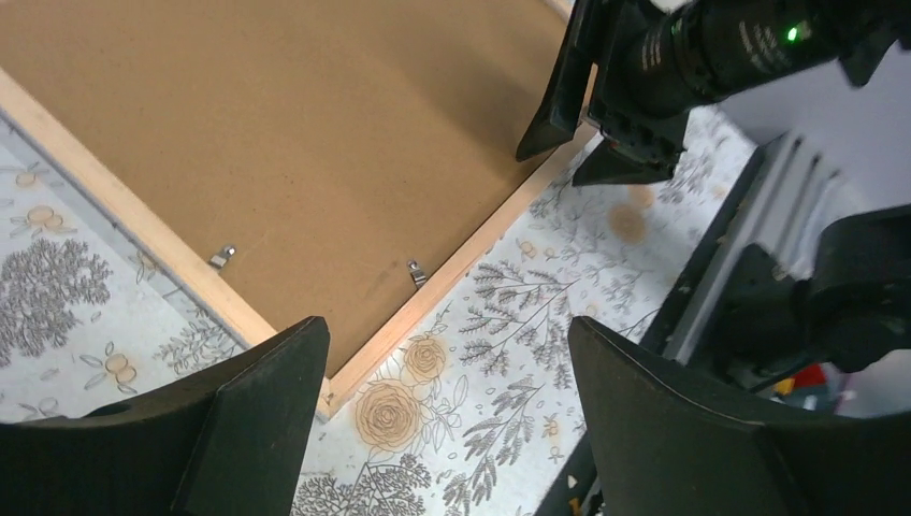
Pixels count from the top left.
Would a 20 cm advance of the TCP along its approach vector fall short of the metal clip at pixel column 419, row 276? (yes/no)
no
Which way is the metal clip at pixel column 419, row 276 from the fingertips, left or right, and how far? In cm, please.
left by 2.4
